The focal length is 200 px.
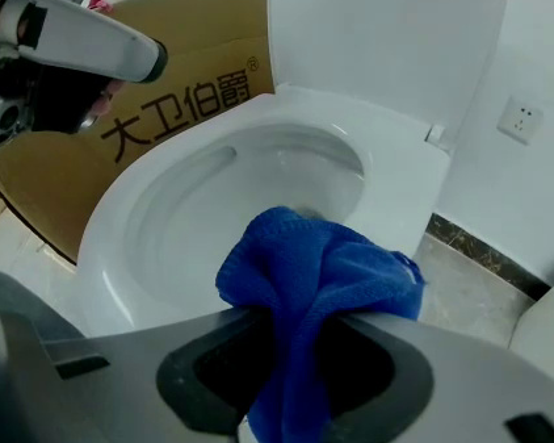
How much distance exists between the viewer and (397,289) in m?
0.092

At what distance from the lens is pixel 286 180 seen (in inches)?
16.67

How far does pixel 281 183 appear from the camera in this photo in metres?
0.425

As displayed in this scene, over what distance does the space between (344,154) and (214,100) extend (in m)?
0.325

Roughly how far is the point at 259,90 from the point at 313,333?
1.811ft

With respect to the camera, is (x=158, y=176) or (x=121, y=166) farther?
(x=121, y=166)

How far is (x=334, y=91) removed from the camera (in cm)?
29.1

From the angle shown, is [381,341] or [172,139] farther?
[172,139]

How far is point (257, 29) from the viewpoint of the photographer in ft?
1.166

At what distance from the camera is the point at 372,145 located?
0.739 ft

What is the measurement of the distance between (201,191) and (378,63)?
354mm

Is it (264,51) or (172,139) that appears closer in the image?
(172,139)

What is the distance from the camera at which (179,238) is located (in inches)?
12.29

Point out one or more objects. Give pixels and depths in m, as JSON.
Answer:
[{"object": "blue cloth", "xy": [319, 270], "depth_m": 0.104}, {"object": "toilet seat", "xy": [395, 167], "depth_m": 0.198}, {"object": "cardboard box", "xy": [181, 87], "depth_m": 0.343}]

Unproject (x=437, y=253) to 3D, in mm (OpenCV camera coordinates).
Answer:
(533, 114, 540)

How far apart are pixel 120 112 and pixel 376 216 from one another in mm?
452

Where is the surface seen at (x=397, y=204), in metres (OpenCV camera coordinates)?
(0.117, -0.016, 0.173)

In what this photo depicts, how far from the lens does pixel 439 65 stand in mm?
153
